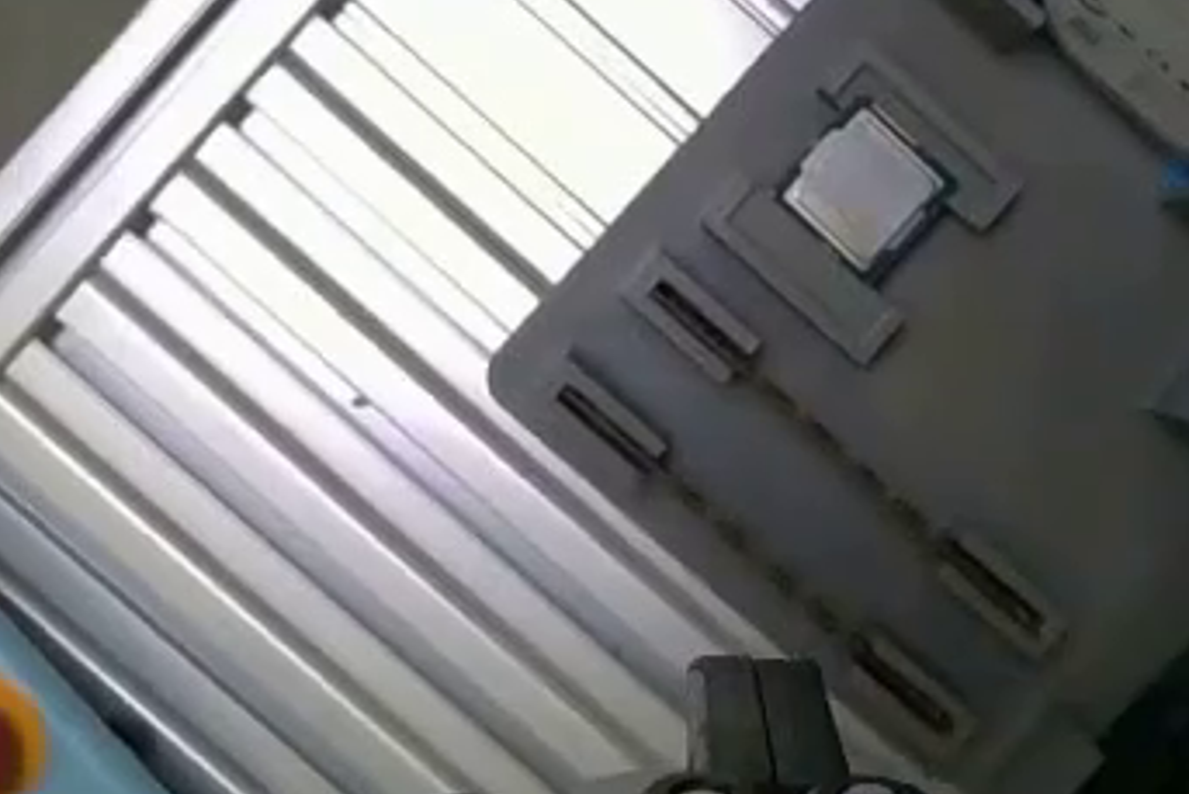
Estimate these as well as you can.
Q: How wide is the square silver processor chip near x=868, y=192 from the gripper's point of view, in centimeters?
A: around 3.5 cm
